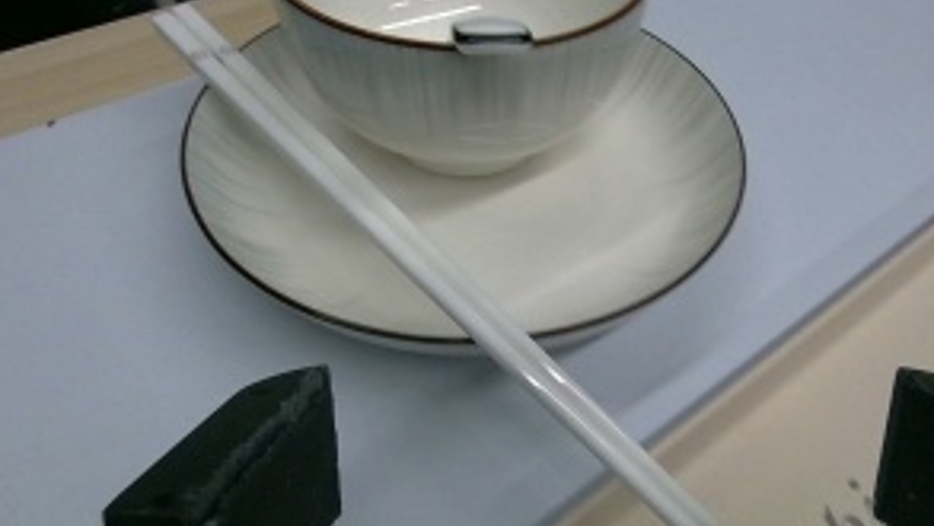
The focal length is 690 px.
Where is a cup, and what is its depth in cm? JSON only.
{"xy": [467, 65], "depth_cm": 17.9}
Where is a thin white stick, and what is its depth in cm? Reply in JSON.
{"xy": [211, 55], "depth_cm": 22.9}
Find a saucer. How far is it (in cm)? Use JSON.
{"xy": [584, 231], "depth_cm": 23.7}
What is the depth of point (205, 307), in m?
0.218
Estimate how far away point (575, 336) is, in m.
0.188
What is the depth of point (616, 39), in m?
0.197
